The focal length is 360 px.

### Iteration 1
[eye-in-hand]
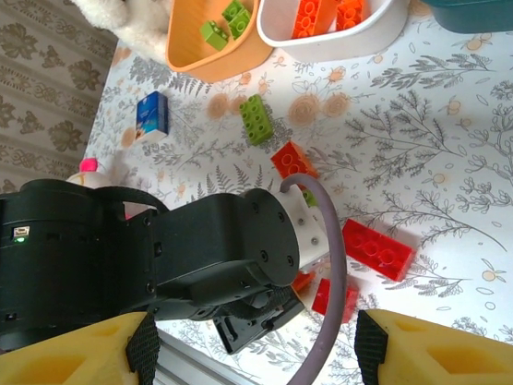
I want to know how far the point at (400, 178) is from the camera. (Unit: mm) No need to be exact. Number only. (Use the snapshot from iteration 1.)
342
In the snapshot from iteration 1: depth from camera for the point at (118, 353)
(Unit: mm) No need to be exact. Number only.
69

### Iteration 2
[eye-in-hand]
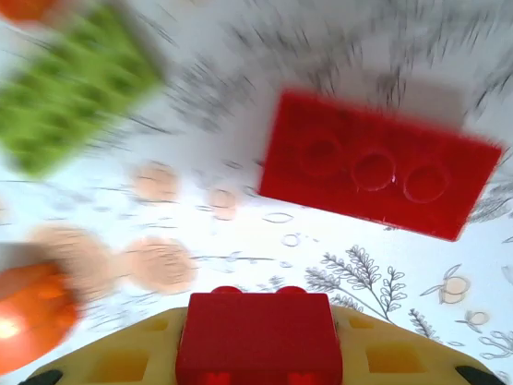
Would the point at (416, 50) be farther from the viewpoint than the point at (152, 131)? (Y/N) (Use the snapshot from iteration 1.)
N
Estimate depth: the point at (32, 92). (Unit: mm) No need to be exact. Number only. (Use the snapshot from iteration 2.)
115

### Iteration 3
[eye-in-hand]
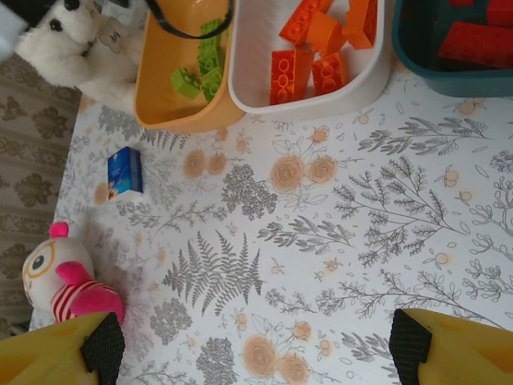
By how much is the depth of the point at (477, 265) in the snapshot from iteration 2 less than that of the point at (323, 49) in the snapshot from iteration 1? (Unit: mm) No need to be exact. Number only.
245

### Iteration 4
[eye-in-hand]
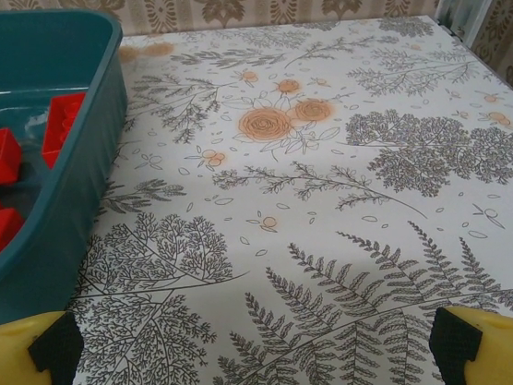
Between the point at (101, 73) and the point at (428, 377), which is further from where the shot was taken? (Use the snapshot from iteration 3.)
point at (101, 73)
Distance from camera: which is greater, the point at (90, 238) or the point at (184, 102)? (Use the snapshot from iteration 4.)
point at (184, 102)
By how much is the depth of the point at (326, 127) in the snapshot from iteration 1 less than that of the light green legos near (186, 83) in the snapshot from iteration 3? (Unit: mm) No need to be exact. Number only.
77
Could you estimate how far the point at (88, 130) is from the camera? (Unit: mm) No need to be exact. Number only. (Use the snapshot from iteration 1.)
799
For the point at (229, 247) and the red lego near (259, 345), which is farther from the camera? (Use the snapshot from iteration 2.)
point at (229, 247)
